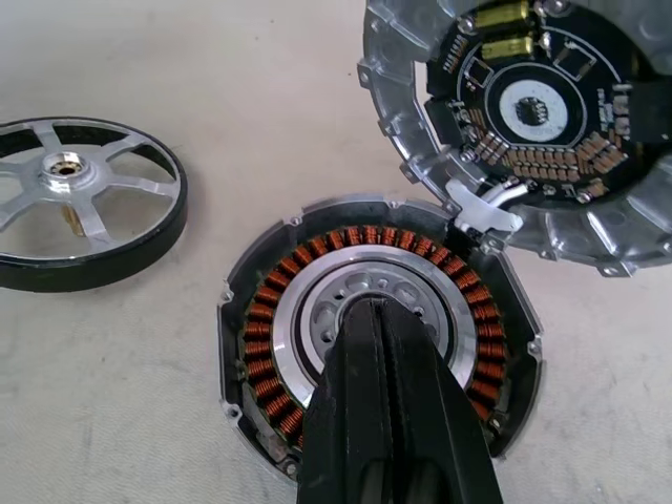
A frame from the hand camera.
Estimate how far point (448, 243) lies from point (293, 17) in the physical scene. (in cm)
Best guess: 21.4 centimeters.
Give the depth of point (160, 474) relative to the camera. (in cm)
Point (160, 474) sits about 12.0 centimeters away.
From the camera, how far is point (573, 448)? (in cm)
That's 12.4 centimeters.
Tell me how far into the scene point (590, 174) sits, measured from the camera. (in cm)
It's roughly 9.6 centimeters from the lens.
